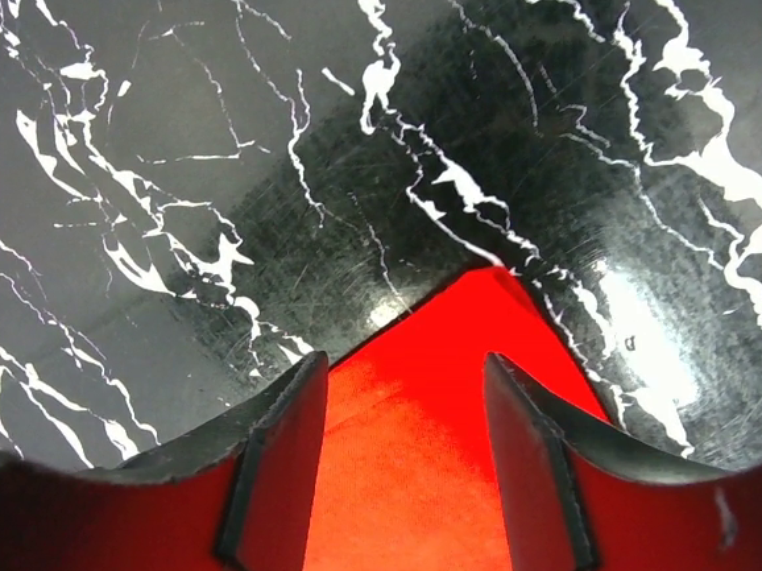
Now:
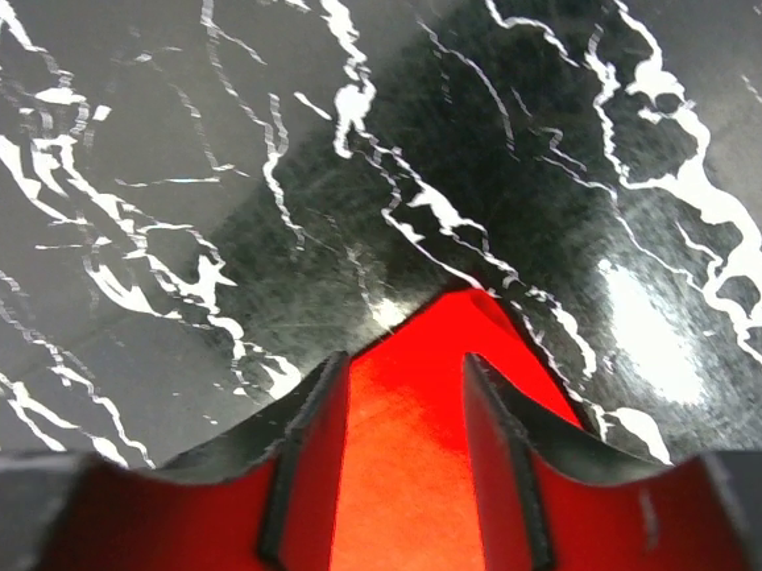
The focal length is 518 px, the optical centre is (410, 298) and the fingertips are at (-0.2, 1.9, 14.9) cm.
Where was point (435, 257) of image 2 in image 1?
[457, 235]
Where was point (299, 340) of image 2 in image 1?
[317, 320]
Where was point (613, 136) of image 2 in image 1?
[638, 112]
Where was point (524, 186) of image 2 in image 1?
[547, 163]
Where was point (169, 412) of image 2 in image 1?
[182, 393]
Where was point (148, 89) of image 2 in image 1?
[171, 63]
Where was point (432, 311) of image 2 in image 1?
[453, 289]
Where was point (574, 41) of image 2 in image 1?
[601, 17]
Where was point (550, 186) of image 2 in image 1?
[574, 163]
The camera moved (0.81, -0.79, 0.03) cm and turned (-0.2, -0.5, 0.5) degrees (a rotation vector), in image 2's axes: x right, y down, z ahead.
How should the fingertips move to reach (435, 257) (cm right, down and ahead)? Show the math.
Match in image 1: (457, 235)
Lens distortion: small
Corrected for the turn = (457, 235) rotated by (0.2, 0.5, -0.5) degrees = (461, 233)
Shift in x = 461 - 435 = 26 px
Pixels from centre = 461 - 410 = 51 px
Depth = (focal length · move right - pixels from centre · move ahead) / shift = (518 · 0.81 - 51 · 0.03) / 26 = (419.58 - 1.53) / 26 = 418.05 / 26 = 16.1 cm
Right of the camera = (x - centre x) · depth / focal length = (435 - 410) · 16.1 / 518 = 0.8 cm
Down from the camera = (y - centre y) · depth / focal length = (257 - 298) · 16.1 / 518 = -1.3 cm
Offset = (right, down, depth) - fingertips = (0.8, -1.3, 16.1) - (-0.2, 1.9, 14.9) = (1.0, -3.2, 1.2) cm
Is that point where the fingertips would close? no
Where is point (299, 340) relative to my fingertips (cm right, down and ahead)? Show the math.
Match in image 1: (317, 320)
Lens distortion: small
Corrected for the turn = (317, 320) rotated by (0.2, 0.5, -0.5) degrees = (322, 319)
Shift in x = 322 - 299 = 23 px
Pixels from centre = 322 - 410 = -88 px
Depth = (focal length · move right - pixels from centre · move ahead) / shift = (518 · 0.81 - (-88) · 0.03) / 23 = (419.58 - (-2.64)) / 23 = 422.22 / 23 = 18.4 cm
Right of the camera = (x - centre x) · depth / focal length = (299 - 410) · 18.4 / 518 = -3.9 cm
Down from the camera = (y - centre y) · depth / focal length = (340 - 298) · 18.4 / 518 = 1.5 cm
Offset = (right, down, depth) - fingertips = (-3.9, 1.5, 18.4) - (-0.2, 1.9, 14.9) = (-3.7, -0.4, 3.5) cm
Is that point where the fingertips would close? no
